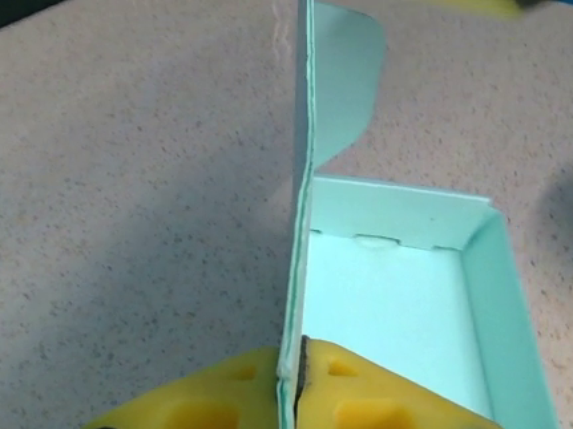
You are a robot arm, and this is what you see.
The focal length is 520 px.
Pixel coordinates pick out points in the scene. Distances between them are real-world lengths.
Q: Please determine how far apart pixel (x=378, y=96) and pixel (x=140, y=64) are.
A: About 22.2 cm
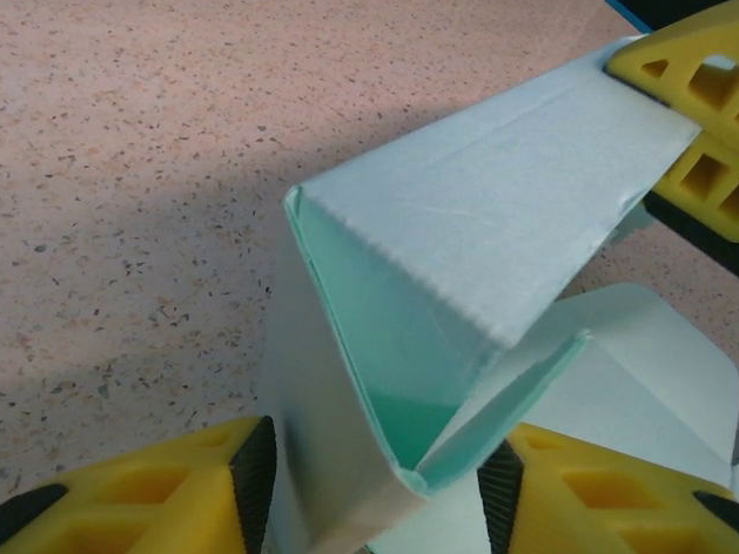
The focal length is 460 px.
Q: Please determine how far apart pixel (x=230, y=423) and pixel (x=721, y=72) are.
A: About 14.4 cm
